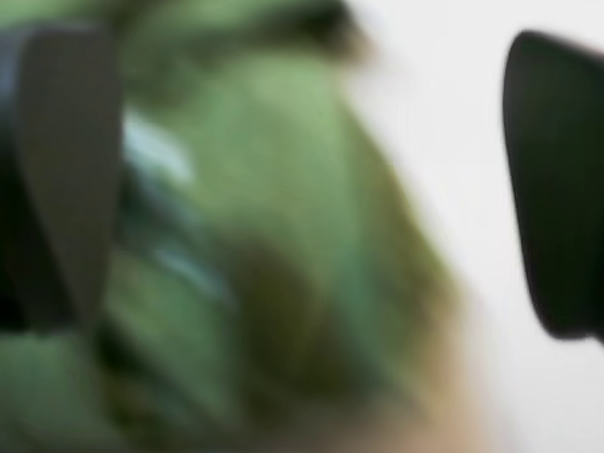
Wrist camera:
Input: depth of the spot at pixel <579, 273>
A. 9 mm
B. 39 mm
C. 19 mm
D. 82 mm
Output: D
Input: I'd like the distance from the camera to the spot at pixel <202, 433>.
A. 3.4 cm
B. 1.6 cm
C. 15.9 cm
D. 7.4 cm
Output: C
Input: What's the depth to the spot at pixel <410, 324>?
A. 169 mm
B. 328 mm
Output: A
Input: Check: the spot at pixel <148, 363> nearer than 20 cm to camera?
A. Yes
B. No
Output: A
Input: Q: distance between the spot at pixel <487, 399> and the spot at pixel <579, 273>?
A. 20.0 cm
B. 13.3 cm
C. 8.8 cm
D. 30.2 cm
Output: C
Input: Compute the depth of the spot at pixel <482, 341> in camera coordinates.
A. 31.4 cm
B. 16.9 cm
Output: B
